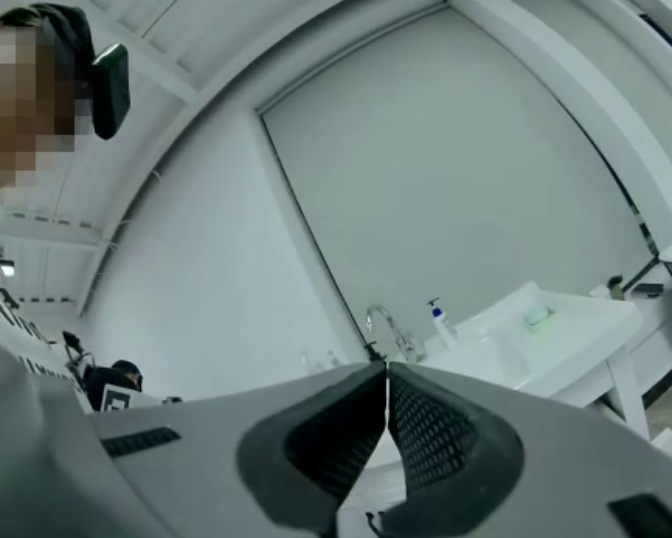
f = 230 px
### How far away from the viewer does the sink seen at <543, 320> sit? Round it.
Around 17 inches.

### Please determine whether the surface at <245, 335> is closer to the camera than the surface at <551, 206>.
No.

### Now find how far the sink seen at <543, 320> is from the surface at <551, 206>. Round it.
Around 26 inches.

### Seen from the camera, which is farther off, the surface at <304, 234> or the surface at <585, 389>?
The surface at <304, 234>.

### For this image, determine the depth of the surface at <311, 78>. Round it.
Around 50 inches.

